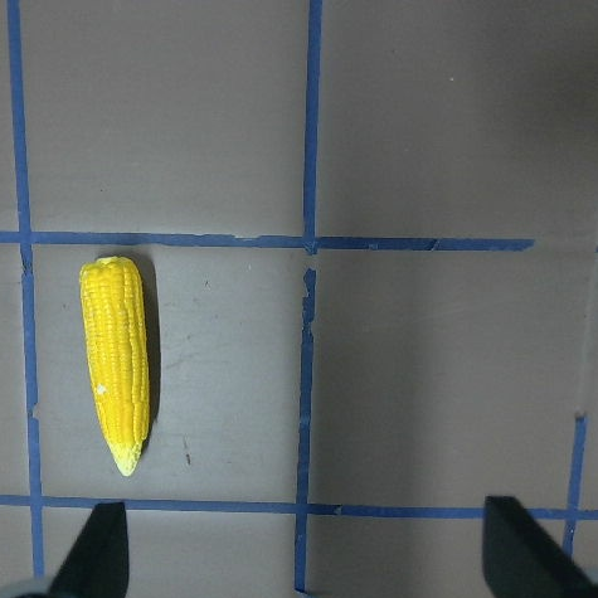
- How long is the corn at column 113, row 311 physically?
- 18.5 centimeters
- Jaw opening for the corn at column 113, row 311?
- 4.5 centimeters
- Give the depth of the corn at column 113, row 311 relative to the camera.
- 45.9 centimeters
